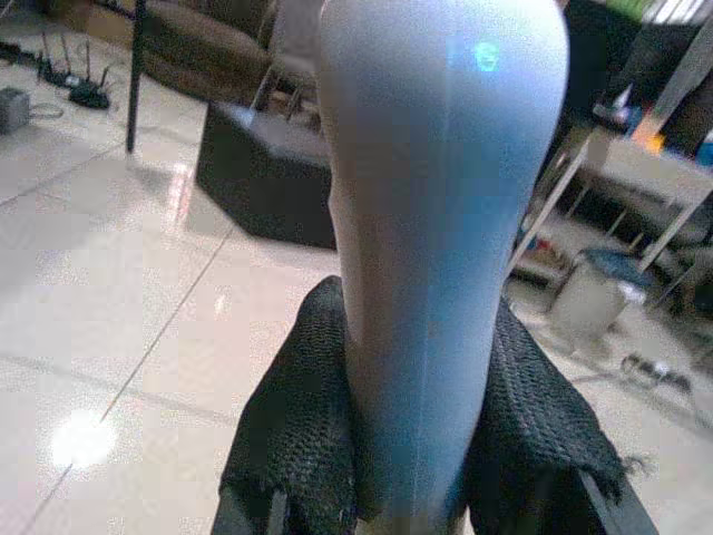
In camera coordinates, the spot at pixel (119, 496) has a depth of 0.663 m.
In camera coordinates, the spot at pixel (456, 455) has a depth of 0.061 m.
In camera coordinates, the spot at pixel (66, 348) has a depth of 0.833 m.
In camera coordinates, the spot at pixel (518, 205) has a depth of 0.058 m.
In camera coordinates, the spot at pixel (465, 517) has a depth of 0.074 m.
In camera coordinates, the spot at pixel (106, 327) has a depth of 0.899 m.
